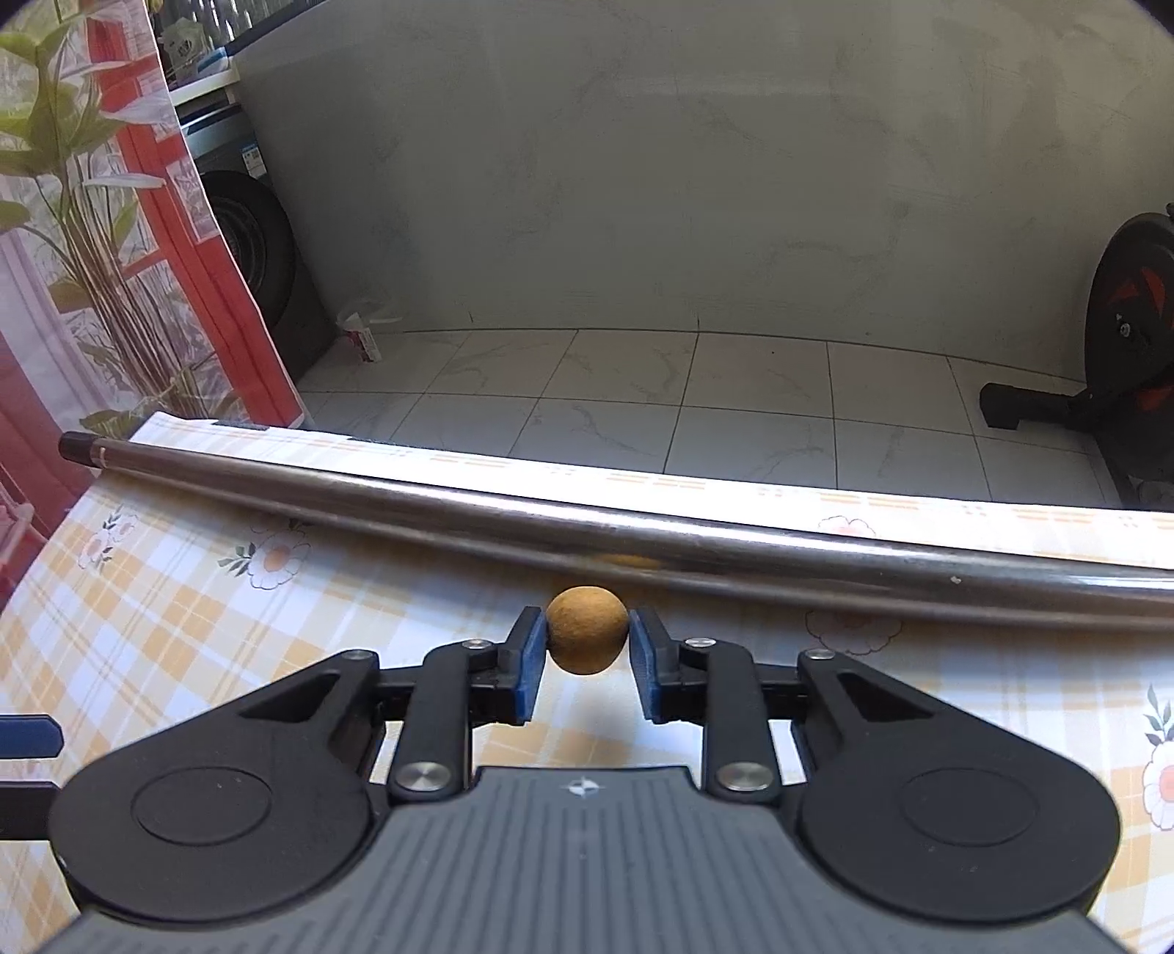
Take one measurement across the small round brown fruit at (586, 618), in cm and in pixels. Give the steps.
Actual size ~ 2.2 cm
Edges: (585, 585), (590, 674)
Size in the image = sqrt((590 - 585)**2 + (674 - 585)**2) = 89 px
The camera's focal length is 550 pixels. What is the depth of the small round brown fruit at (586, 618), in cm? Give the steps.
Depth = focal length * actual size / size in the image = 550 * 2.2 / 89 = 13.6 cm
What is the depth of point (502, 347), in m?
1.335
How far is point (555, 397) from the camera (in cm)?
115.2
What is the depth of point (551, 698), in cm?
18.3
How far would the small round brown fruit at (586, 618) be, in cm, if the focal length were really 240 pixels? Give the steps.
Depth = focal length * actual size / size in the image = 240 * 2.2 / 89 = 5.9 cm
